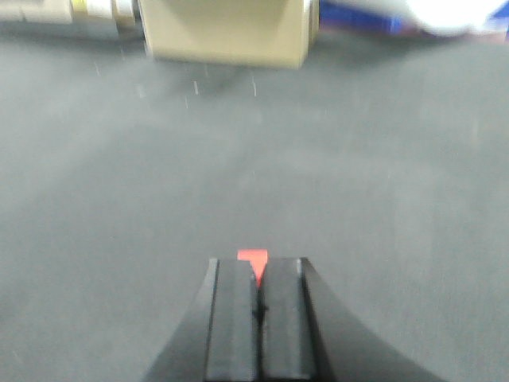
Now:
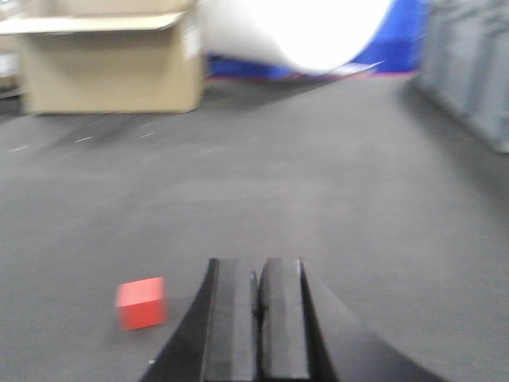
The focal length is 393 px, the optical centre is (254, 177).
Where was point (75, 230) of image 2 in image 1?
[188, 186]
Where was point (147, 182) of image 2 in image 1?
[253, 145]
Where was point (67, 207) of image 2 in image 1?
[180, 161]
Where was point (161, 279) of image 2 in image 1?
[264, 252]
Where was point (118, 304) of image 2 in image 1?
hidden
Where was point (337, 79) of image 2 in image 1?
[468, 39]
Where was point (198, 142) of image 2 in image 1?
[305, 105]
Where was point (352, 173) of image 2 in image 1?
[475, 164]
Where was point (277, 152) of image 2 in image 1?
[390, 126]
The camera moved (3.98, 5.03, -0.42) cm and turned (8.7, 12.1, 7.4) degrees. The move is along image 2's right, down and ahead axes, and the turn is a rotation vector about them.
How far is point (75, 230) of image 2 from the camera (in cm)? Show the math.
In image 1: (188, 186)
Lens distortion: small
With the camera's turn undone = (188, 186) rotated by (-8.7, -12.1, -7.4) degrees = (102, 264)
Disparity in y = 264 - 230 = 34 px
Pixels from centre = 264 - 177 = 87 px
Depth = (focal length * move down - pixels from centre * move ahead) / disparity = (393 * 5.03 - 87 * (-0.42)) / 34 = (1976.79 - (-36.54)) / 34 = 2013.33 / 34 = 59.2 cm
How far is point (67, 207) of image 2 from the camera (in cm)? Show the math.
In image 1: (180, 161)
Lens distortion: small
With the camera's turn undone = (180, 161) rotated by (-8.7, -12.1, -7.4) degrees = (91, 238)
Disparity in y = 238 - 207 = 31 px
Pixels from centre = 238 - 177 = 61 px
Depth = (focal length * move down - pixels from centre * move ahead) / disparity = (393 * 5.03 - 61 * (-0.42)) / 31 = (1976.79 - (-25.62)) / 31 = 2002.41 / 31 = 64.6 cm
